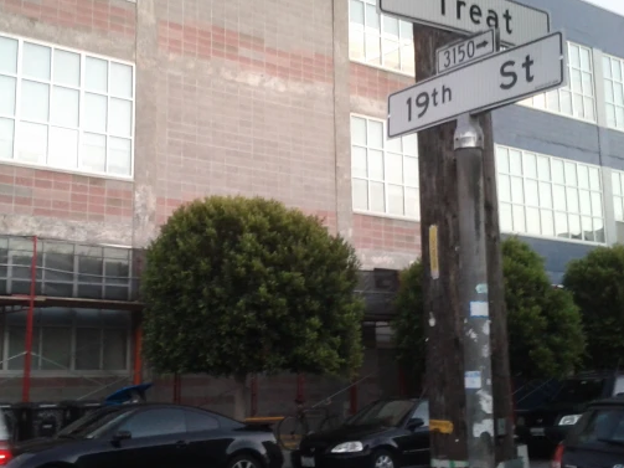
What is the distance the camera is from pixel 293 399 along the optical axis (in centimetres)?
2263

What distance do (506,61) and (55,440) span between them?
8.93 metres

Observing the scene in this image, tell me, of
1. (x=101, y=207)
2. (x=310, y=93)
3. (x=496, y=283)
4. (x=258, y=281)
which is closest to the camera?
(x=496, y=283)

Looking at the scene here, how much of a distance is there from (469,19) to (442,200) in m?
1.16

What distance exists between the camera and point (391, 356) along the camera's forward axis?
24.9 m

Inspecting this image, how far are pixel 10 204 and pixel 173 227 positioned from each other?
3.52 m

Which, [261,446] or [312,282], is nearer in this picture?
[261,446]

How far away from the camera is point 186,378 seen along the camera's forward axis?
20.5 m

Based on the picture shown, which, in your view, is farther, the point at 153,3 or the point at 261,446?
the point at 153,3

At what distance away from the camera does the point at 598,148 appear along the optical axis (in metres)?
32.1

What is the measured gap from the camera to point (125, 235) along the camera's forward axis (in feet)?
66.2

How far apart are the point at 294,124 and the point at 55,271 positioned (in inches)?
305

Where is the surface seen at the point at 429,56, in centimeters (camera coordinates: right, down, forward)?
(80, -121, 642)

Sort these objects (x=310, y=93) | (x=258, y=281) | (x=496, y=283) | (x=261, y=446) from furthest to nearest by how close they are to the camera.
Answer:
(x=310, y=93)
(x=258, y=281)
(x=261, y=446)
(x=496, y=283)

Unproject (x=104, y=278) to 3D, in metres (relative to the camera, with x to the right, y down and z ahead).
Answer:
(-4.25, 0.92, 19.00)

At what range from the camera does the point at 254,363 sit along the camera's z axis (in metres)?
17.0

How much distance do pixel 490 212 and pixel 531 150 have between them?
24.2 meters

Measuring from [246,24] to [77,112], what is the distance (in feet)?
17.3

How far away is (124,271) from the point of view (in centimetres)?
1937

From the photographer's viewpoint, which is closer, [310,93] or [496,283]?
[496,283]

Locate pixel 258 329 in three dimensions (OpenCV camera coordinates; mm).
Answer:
(-962, 1717, 16814)

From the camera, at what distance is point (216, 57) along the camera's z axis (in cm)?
2219

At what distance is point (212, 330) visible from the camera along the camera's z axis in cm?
1686
